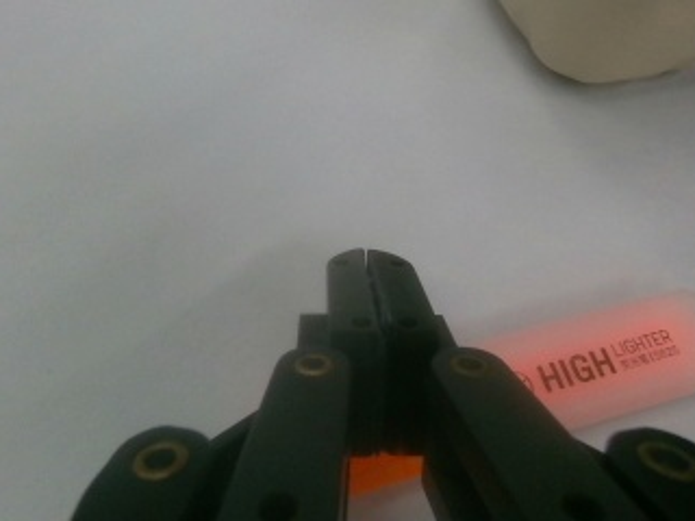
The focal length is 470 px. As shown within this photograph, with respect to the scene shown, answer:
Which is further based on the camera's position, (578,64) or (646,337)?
(578,64)

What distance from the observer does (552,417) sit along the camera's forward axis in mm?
62

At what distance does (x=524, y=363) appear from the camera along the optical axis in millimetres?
113

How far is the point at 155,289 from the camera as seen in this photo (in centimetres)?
12.2

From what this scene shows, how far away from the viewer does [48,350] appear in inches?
4.39

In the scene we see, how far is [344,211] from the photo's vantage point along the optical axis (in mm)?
140

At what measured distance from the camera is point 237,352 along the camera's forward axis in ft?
0.39

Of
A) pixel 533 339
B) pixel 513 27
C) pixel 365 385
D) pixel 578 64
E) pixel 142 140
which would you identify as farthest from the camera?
pixel 513 27

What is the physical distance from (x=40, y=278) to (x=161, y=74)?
0.08 metres

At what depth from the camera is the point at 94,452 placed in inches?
4.09

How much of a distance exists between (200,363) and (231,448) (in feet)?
0.19

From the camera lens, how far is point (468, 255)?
139 millimetres

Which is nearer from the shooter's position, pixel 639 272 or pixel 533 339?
pixel 533 339

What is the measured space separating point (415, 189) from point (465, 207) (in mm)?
16

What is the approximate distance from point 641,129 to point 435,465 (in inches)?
6.03

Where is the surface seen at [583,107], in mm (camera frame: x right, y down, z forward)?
(83, -54, 171)

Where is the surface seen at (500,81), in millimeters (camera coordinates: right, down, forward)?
(54, -64, 171)
